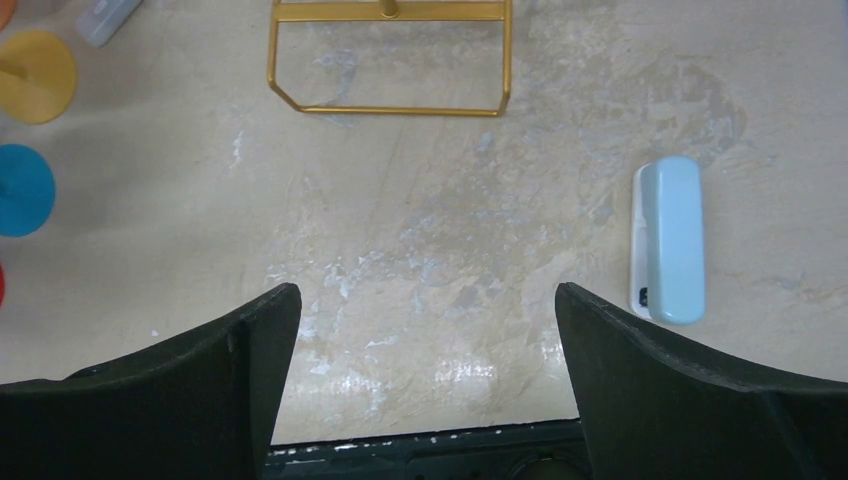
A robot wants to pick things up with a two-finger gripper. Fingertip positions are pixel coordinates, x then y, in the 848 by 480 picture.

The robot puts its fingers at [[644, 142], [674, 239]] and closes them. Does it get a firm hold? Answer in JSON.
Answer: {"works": false, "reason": "finger_hits_object"}

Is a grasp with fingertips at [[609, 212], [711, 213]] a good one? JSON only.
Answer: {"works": true}

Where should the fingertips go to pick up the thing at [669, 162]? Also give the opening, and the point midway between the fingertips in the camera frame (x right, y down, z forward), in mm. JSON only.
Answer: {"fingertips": [[611, 256], [712, 235]], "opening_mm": 66, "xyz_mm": [152, -1, 285]}

